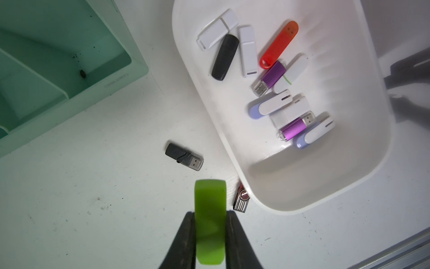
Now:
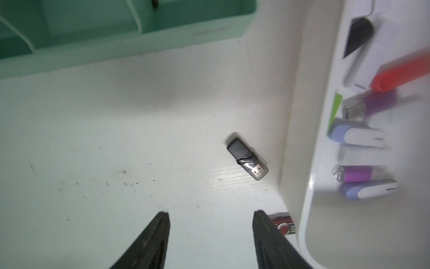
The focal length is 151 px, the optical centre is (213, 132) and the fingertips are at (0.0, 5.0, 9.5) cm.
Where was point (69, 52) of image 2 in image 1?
[30, 125]
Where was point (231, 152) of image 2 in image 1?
[169, 155]
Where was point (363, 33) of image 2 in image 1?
[233, 42]
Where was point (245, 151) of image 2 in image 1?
[179, 151]
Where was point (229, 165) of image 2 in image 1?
[174, 167]
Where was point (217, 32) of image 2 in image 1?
[122, 79]
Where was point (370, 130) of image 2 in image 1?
[276, 95]
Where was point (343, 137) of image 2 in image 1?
[259, 112]
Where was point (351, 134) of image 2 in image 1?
[262, 108]
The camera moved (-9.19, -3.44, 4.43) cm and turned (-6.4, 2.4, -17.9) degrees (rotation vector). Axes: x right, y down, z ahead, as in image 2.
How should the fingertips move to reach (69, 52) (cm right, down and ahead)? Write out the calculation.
Match in image 1: (30, 125)
Lens distortion: small
With the camera's turn undone = (30, 125) rotated by (6.4, -2.4, 17.9) degrees = (22, 45)
Parallax in x = 22 − 69 = -47 px
Pixels from centre = 22 − 213 = -191 px
Depth = (focal length × move right − pixels from centre × move ahead) ÷ parallax = (151 × (-9.19) − (-191) × 4.43) ÷ (-47) = (-1387.69 − (-846.13)) ÷ (-47) = -541.56 ÷ (-47) = 11.5 cm
Right of the camera ≈ -11.1 cm
Down from the camera ≈ -5.8 cm
From the fingertips = (right, down, depth) − fingertips = (-11.1, -5.8, 11.5) − (0.0, 5.0, 9.5) = (-11.1, -10.8, 2.0) cm
Between the fingers? no
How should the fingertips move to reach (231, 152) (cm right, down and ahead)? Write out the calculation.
Match in image 1: (169, 155)
Lens distortion: small
With the camera's turn undone = (169, 155) rotated by (6.4, -2.4, 17.9) degrees = (160, 123)
Parallax in x = 160 − 231 = -71 px
Pixels from centre = 160 − 213 = -53 px
Depth = (focal length × move right − pixels from centre × move ahead) ÷ parallax = (151 × (-9.19) − (-53) × 4.43) ÷ (-71) = (-1387.69 − (-234.79)) ÷ (-71) = -1152.9 ÷ (-71) = 16.2 cm
Right of the camera ≈ 1.9 cm
Down from the camera ≈ 2.0 cm
From the fingertips = (right, down, depth) − fingertips = (1.9, 2.0, 16.2) − (0.0, 5.0, 9.5) = (1.9, -3.0, 6.7) cm
Between the fingers? no
